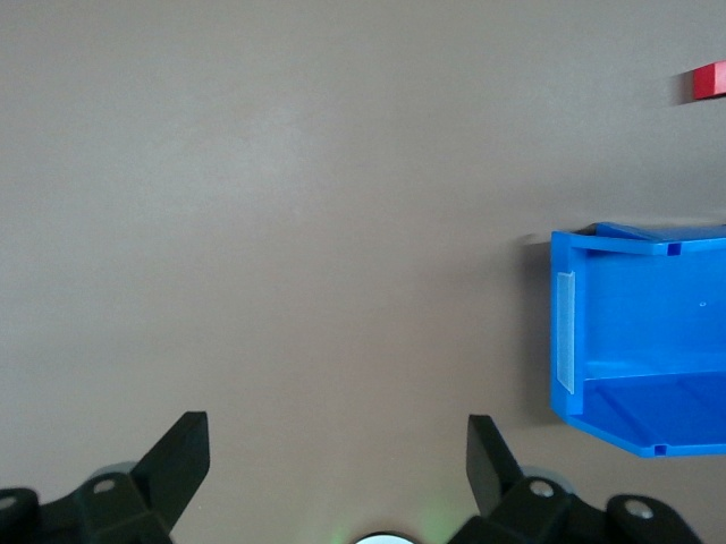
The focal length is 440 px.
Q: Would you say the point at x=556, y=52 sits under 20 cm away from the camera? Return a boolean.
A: false
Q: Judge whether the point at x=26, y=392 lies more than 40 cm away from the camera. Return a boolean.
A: true
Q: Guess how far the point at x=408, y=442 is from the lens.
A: Looks like 66.1 cm.
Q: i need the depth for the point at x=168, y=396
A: Approximately 66.6 cm.
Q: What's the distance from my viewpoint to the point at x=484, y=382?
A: I'd say 63.4 cm.
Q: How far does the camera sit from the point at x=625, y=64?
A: 54.7 cm, roughly.
